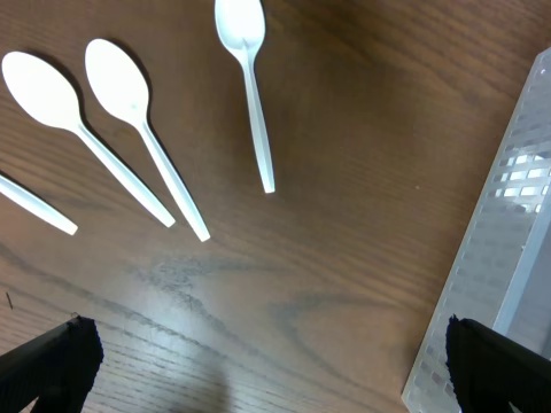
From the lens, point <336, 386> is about 12.1in away.
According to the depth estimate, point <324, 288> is 12.0in from the camera.
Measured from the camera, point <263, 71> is 11.7in away.
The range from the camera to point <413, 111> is 12.2in.
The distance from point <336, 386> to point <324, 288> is 3.2in.
